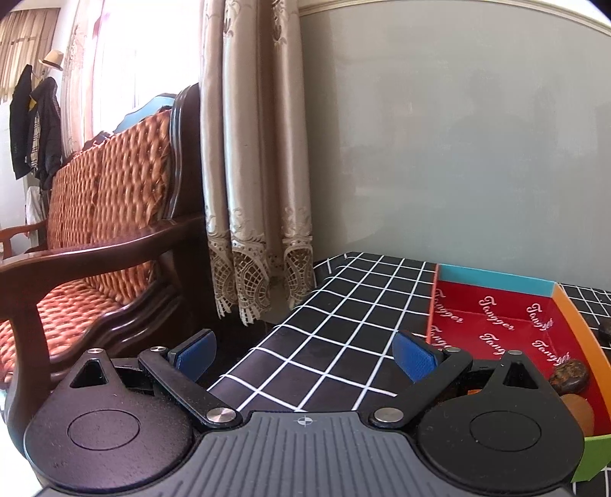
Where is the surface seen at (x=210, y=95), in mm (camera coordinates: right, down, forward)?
(-173, -305, 433)

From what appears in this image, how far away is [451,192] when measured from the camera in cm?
45.6

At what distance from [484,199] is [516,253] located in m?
0.12

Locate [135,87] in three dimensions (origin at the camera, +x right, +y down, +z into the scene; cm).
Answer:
(-75.3, -77.9, 91.8)

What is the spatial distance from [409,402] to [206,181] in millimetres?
504

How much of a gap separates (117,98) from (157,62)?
14.79 inches

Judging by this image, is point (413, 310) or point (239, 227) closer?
point (413, 310)

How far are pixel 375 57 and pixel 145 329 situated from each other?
2.346ft

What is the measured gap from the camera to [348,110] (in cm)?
49.7

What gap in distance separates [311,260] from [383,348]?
33.1 centimetres

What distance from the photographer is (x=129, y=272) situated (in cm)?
63.9

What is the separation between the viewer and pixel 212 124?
451 millimetres

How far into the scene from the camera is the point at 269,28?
1.344 feet

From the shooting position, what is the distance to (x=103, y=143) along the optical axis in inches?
30.72

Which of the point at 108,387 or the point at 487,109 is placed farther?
the point at 487,109

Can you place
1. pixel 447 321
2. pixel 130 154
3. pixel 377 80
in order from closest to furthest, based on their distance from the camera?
1. pixel 447 321
2. pixel 377 80
3. pixel 130 154

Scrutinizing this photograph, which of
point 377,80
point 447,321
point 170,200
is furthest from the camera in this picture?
point 170,200

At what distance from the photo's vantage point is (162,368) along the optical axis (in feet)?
0.26

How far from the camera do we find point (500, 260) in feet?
1.45

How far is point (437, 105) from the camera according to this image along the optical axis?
0.42m

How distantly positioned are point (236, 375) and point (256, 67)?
494 mm

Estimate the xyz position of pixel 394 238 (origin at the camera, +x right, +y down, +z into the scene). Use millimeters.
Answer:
(173, -49, 536)
